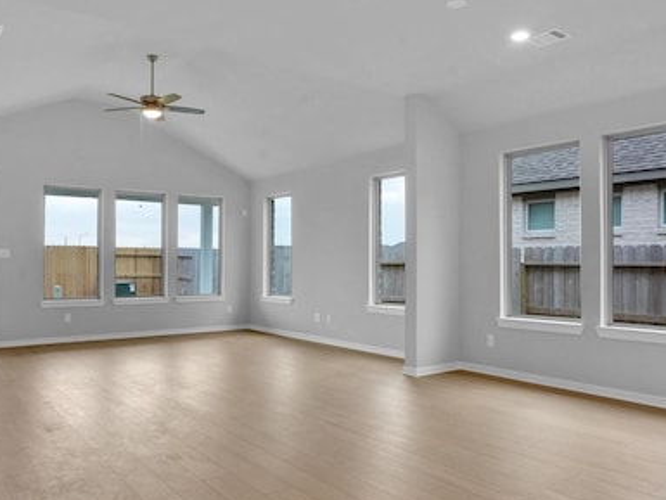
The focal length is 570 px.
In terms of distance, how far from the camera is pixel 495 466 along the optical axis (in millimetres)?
3193

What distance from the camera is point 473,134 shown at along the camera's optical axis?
20.4 feet

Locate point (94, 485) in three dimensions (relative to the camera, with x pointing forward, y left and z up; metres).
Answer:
(2.84, 1.24, -1.22)

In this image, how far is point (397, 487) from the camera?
2.87 m

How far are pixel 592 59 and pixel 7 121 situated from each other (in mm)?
7356

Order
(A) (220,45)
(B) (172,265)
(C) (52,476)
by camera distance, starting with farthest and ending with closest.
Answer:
(B) (172,265) > (A) (220,45) > (C) (52,476)

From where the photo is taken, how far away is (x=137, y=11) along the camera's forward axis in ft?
13.4

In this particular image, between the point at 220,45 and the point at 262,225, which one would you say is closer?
the point at 220,45

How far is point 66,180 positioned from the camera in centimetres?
837

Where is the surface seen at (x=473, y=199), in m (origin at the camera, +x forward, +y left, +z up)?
(6.17, -1.50, 0.53)

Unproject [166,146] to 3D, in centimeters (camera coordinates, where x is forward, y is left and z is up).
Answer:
(932, 273, 169)

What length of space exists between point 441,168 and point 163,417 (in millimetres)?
3780

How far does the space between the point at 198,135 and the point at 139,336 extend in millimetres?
3326

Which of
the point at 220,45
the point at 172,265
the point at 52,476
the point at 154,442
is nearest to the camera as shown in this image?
the point at 52,476

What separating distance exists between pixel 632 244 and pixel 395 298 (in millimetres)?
3103

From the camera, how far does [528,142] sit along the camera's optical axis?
5.71 meters

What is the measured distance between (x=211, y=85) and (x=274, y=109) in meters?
0.83

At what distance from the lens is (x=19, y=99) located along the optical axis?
280 inches

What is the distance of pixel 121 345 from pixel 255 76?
4.22m

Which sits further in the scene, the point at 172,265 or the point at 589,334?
the point at 172,265

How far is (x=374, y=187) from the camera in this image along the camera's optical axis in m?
7.61

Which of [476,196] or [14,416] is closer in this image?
[14,416]

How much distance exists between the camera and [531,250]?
5.81m
